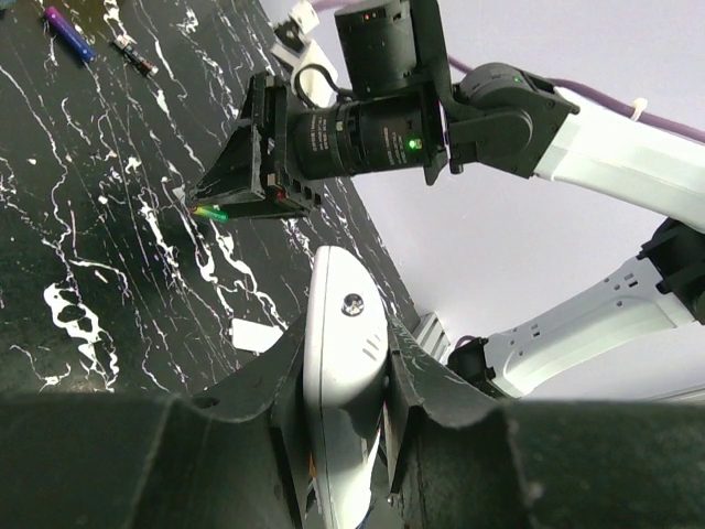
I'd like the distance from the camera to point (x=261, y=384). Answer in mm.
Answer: ~84 mm
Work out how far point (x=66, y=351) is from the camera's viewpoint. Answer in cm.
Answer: ~25.7 cm
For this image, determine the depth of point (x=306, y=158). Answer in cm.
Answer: ~33.8 cm
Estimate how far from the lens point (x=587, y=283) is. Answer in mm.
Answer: ~743 mm
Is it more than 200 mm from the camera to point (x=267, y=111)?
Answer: yes
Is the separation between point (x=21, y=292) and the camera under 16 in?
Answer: yes
